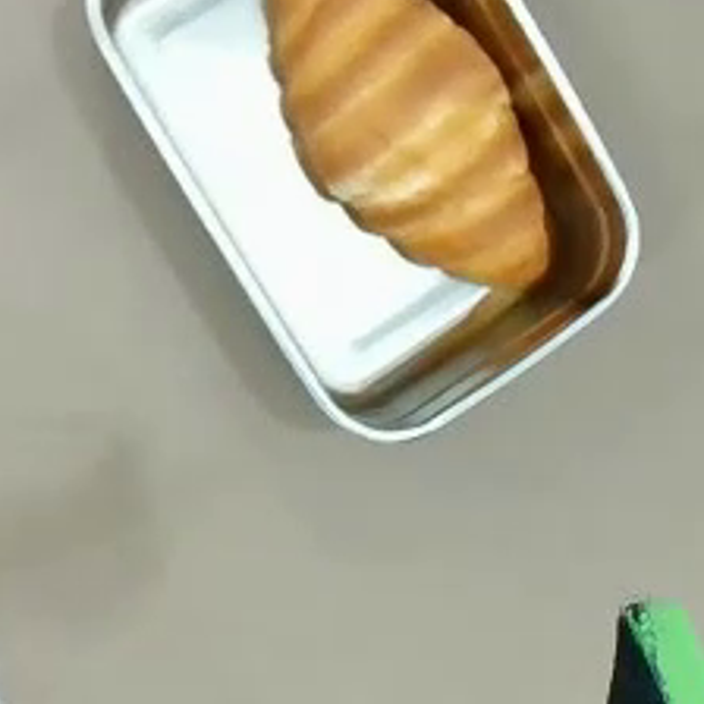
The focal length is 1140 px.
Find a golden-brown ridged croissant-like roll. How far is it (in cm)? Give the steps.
Location: (397, 105)
Edges: (268, 5), (548, 243)
Span in the image = √((548 - 268)² + (243 - 5)²) = 367 px
True span ≈ 12.7 cm
Depth = focal length × true span / span in the image = 1140 × 12.7 / 367 = 39.4 cm
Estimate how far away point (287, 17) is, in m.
0.378
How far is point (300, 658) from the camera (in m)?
0.406
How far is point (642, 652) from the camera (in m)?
0.120
